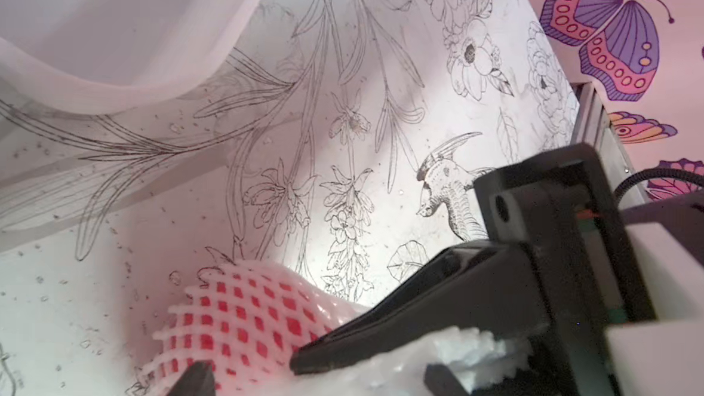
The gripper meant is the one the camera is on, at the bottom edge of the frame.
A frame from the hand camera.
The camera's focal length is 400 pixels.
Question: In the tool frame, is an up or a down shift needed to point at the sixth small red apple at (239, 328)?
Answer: To aim directly at the sixth small red apple at (239, 328), the end effector must shift, in its own frame, down.

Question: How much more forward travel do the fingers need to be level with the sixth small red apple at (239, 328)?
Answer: About 0.049 m.

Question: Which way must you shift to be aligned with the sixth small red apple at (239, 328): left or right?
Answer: It's left for the sixth small red apple at (239, 328).

